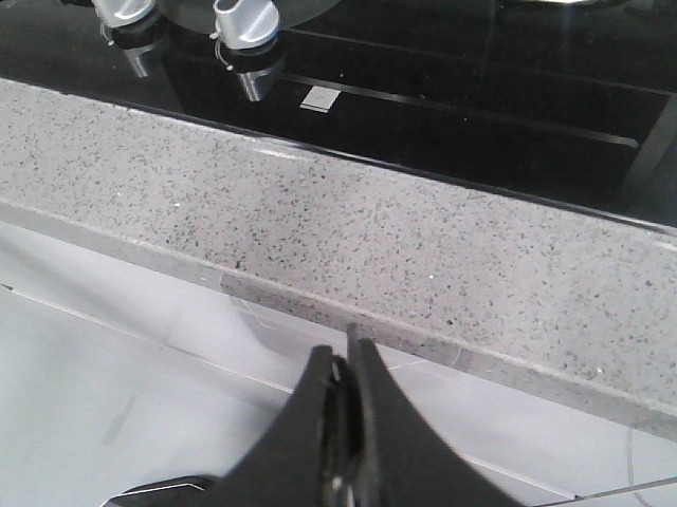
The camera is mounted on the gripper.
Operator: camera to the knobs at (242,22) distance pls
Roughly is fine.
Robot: 32 centimetres
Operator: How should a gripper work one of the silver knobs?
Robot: Grip its sides and turn gently.
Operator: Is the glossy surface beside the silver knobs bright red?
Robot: No, it's black.
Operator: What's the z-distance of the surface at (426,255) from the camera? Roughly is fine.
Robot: 27 centimetres
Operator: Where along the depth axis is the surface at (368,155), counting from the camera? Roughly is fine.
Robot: 30 centimetres
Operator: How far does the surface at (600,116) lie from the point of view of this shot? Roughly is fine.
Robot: 29 centimetres
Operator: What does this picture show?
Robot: A dark gripper is in front of a grey speckled countertop, with a glossy black stove surface and silver knobs at the top and pale cabinet fronts below.
